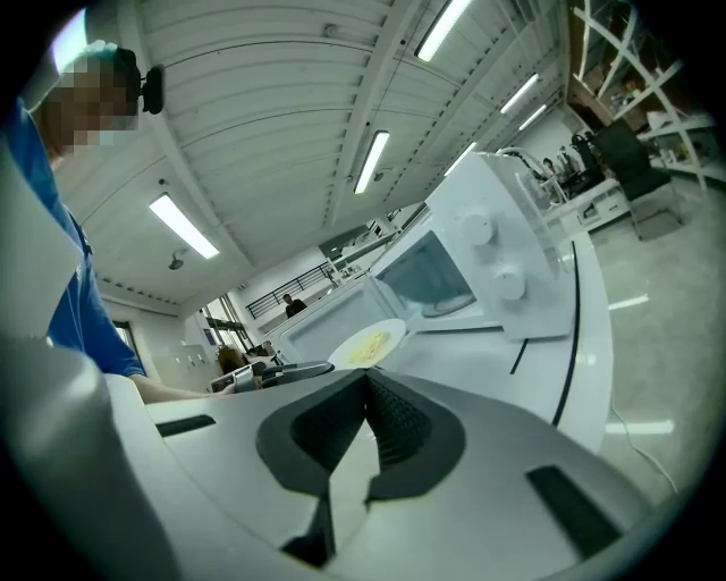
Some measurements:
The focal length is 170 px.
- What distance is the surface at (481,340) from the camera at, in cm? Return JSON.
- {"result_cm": 26.7}
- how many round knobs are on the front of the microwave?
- two
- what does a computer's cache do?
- it keeps often-used data somewhere quick to reach so the computer doesn't have to fetch it from slower storage each time.
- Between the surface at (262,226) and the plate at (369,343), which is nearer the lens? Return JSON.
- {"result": "plate at (369,343)"}
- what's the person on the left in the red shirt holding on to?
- the shirt is blue, not red; they're holding a gripper-like device
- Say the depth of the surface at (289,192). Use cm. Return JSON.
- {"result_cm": 222.6}
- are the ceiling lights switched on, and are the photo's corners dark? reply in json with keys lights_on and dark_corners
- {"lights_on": true, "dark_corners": true}
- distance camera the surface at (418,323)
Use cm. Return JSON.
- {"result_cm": 44.7}
